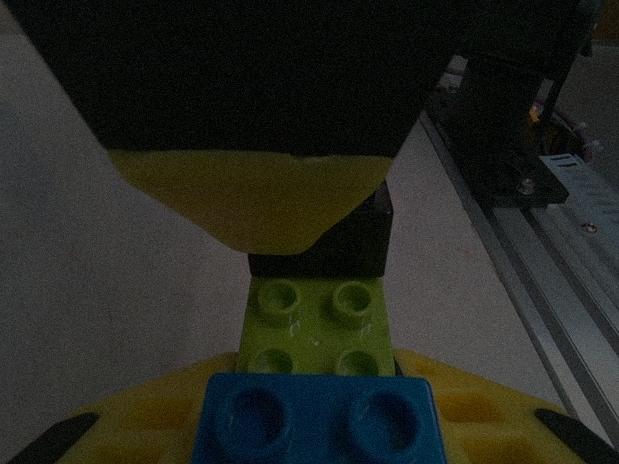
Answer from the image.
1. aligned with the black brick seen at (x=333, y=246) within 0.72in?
Nope.
